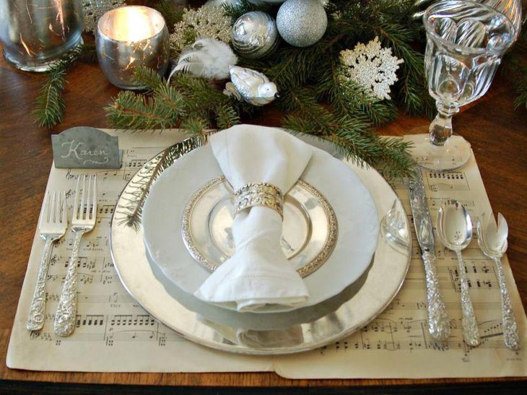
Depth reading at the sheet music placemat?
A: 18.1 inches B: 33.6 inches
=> B: 33.6 inches
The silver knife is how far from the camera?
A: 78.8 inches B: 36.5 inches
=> B: 36.5 inches
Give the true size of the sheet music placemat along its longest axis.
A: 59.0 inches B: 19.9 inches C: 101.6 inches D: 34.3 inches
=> B: 19.9 inches
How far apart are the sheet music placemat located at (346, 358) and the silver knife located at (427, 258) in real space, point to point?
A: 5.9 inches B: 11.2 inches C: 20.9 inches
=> A: 5.9 inches
